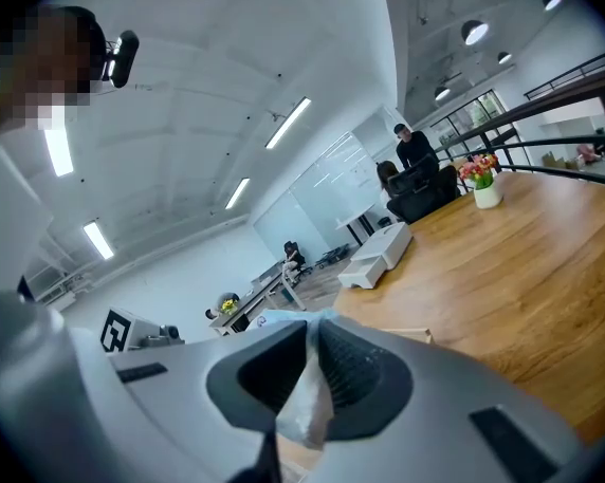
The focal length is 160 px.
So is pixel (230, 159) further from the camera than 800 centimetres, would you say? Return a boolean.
false
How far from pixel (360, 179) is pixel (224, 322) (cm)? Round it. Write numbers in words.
three hundred sixty-two centimetres
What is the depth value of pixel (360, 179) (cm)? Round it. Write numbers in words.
three hundred thirty-two centimetres
